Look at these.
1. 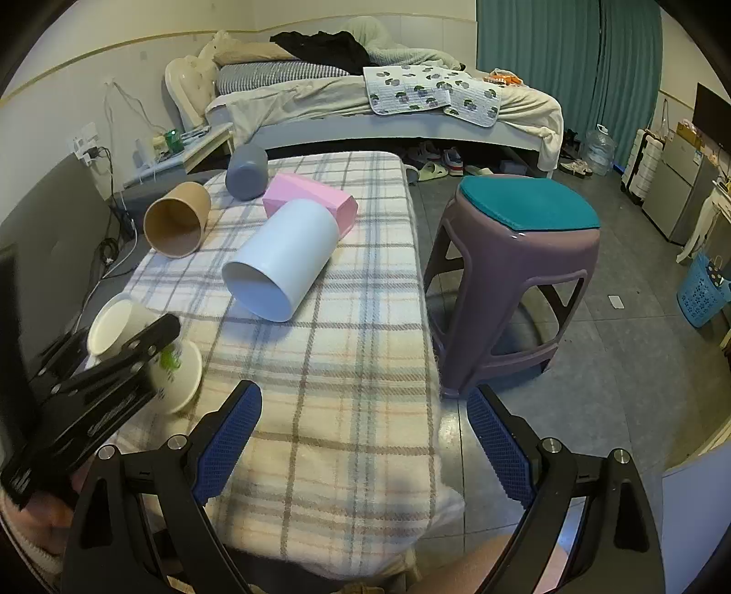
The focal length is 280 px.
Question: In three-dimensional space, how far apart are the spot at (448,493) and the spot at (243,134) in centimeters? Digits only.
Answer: 161.3

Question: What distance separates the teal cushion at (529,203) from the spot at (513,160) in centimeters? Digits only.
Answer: 148.7

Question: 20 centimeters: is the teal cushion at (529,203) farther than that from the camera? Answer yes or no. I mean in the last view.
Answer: yes

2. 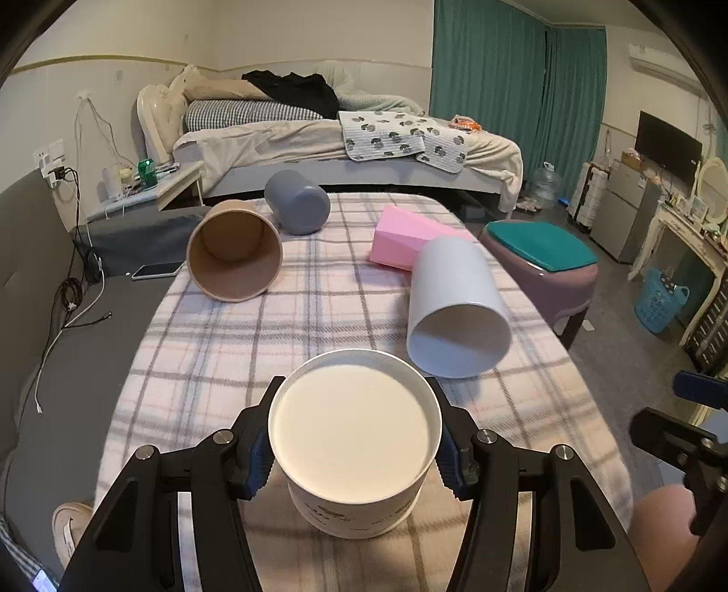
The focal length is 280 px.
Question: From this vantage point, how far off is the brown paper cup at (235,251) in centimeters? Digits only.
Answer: 29.3

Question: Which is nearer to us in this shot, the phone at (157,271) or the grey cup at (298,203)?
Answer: grey cup

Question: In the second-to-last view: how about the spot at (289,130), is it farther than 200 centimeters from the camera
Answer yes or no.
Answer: no

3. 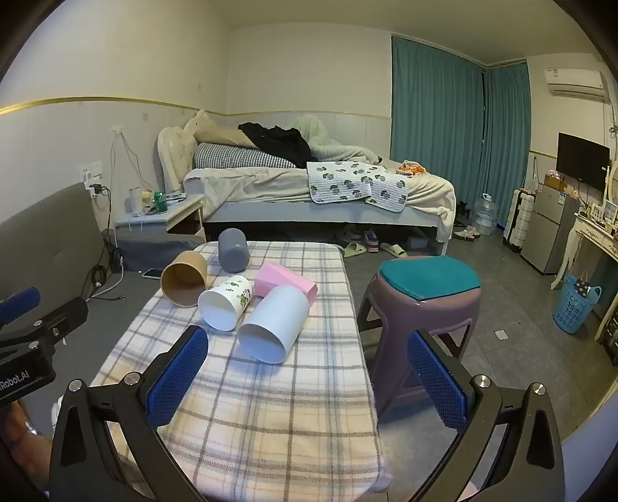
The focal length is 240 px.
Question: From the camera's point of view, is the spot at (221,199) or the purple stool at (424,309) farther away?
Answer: spot at (221,199)

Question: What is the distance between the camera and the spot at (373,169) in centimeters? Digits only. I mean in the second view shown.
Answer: 126.9

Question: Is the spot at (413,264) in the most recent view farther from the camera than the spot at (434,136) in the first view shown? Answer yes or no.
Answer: no

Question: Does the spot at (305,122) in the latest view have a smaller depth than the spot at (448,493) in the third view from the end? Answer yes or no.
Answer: no

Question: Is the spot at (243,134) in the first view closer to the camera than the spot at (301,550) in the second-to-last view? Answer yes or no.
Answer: no

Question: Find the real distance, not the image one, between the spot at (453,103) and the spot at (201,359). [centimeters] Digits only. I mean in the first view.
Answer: 144.0

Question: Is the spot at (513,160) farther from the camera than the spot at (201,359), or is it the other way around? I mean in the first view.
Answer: spot at (513,160)

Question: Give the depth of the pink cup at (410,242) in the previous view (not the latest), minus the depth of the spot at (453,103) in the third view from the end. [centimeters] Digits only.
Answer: -79.4

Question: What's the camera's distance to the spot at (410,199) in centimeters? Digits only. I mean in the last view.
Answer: 146.5

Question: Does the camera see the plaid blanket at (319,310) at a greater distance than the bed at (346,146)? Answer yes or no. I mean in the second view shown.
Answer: no

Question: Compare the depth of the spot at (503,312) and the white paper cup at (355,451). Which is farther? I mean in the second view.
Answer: spot at (503,312)

